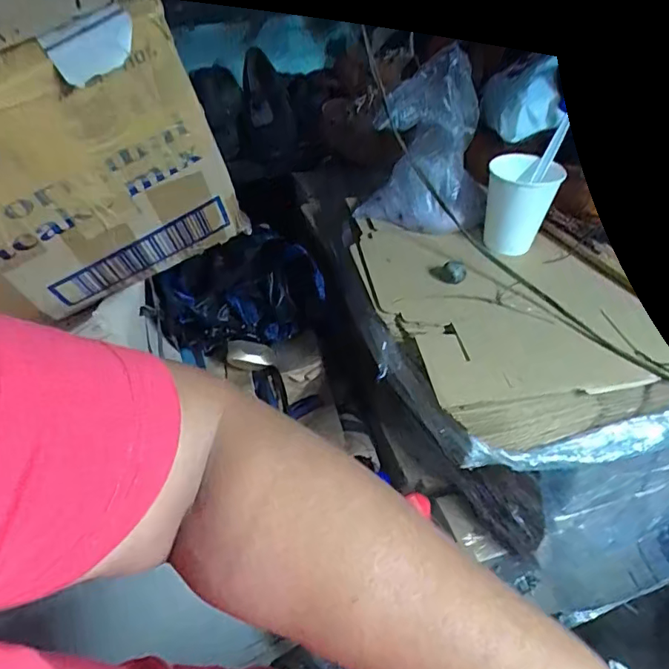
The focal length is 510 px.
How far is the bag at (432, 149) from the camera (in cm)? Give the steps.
Opposite edges: (457, 44), (413, 230)
Actual size ≈ 20.6 cm
Size in pixels = √((457 - 413)² + (230 - 44)²) = 191 px
Depth = focal length × actual size / size in pixels = 510 × 20.6 / 191 = 55.0 cm
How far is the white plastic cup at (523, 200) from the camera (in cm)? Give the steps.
Opposite edges: (516, 153), (516, 257)
Actual size ≈ 11.0 cm
Size in pixels = 257 - 153 = 104 px
Depth = focal length × actual size / size in pixels = 510 × 11.0 / 104 = 53.9 cm
